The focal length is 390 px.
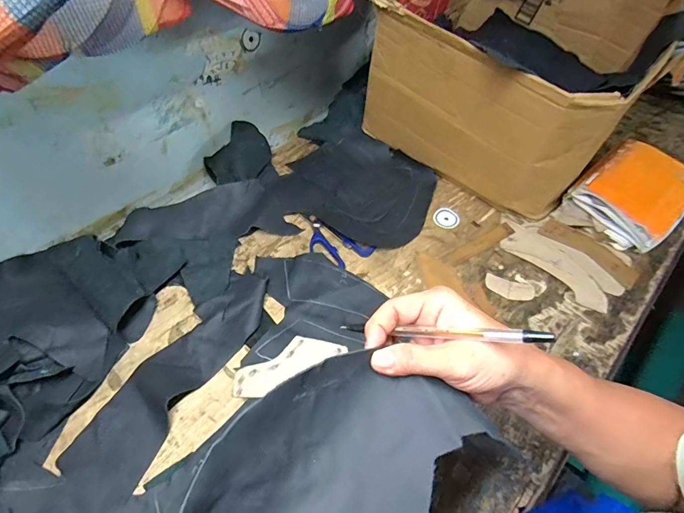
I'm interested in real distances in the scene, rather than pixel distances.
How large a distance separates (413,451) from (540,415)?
0.109m

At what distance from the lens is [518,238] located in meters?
0.584

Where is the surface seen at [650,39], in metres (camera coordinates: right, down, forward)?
(0.448, -0.315, 0.565)

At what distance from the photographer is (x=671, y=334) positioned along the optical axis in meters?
1.338

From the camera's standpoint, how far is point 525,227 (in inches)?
23.64

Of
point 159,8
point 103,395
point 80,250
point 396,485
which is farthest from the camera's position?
point 80,250

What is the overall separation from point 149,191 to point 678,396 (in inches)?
64.71

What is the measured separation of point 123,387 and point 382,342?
34.9 cm

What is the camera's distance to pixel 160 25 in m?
0.387

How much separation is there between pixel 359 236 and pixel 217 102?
0.984ft

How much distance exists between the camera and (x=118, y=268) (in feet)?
1.689

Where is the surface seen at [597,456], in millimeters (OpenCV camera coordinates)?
(192, 150, 292)

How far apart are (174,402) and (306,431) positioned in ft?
0.803

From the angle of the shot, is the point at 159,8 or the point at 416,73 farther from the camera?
the point at 416,73

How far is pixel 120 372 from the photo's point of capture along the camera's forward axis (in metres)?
0.458

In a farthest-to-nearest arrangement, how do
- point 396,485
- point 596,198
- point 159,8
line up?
point 596,198 > point 159,8 > point 396,485

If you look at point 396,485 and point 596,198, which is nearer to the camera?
point 396,485

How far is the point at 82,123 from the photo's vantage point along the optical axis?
48.2cm

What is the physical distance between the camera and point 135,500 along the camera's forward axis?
38.1cm

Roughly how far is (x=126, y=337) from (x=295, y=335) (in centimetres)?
20.4

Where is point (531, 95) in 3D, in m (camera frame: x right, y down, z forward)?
(0.219, -0.185, 0.449)

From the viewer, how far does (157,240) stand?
1.783 ft
